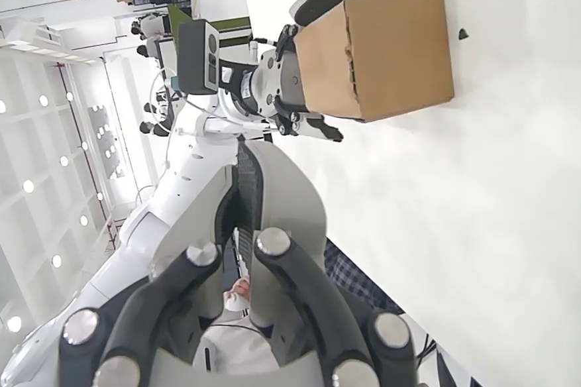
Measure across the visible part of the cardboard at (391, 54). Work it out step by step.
Physical size ≈ 11.8 cm
Opposite edges: (299, 67), (448, 47)
Size in the image = √((448 − 299)² + (67 − 47)²) = 150 px
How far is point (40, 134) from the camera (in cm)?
561.0
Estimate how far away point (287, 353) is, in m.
0.08
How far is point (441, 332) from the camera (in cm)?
31.9
